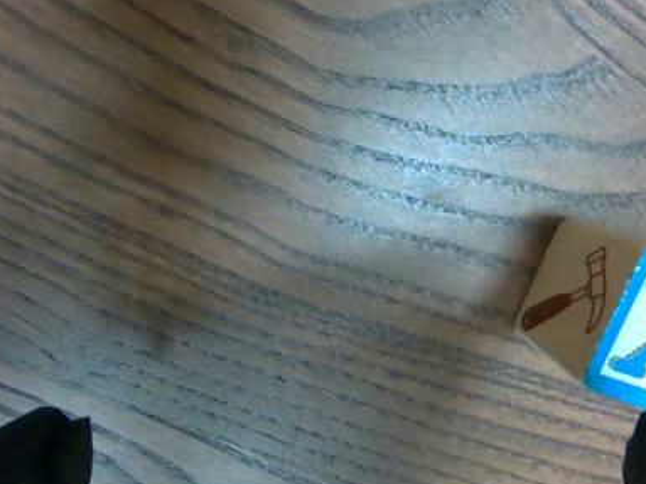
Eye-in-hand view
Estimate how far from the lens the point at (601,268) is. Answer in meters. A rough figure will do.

0.11

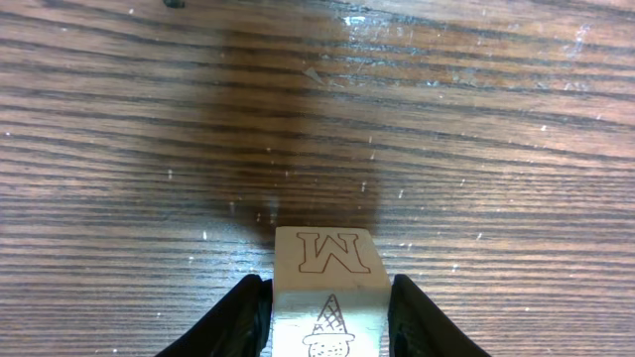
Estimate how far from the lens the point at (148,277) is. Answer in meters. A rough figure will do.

0.11

